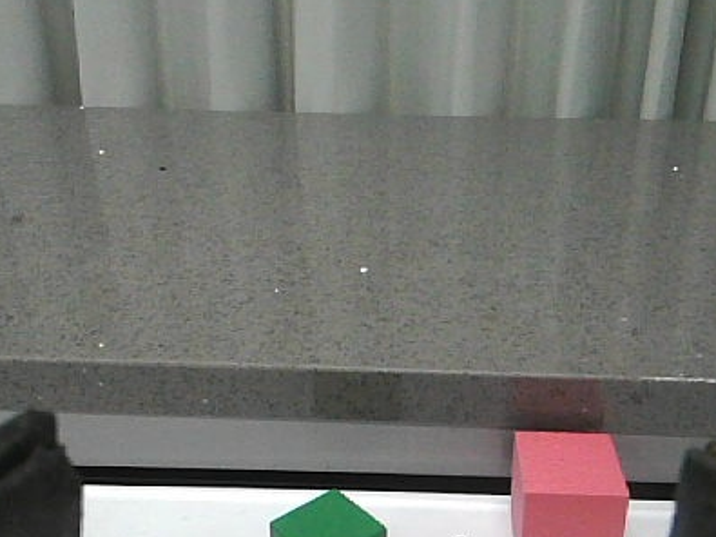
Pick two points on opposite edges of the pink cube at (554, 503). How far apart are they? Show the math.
Actual span ≈ 6.7 cm
Endpoints: (512, 503), (628, 503)
Apparent span = 628 - 512 = 116 px
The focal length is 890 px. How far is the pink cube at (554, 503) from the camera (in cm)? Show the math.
Depth = focal length × actual span / apparent span = 890 × 6.7 / 116 = 51.4 cm
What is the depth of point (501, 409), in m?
0.569
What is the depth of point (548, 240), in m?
0.755
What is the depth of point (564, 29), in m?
1.096
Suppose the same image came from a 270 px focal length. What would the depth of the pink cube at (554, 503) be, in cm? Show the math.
Depth = focal length × actual span / apparent span = 270 × 6.7 / 116 = 15.6 cm
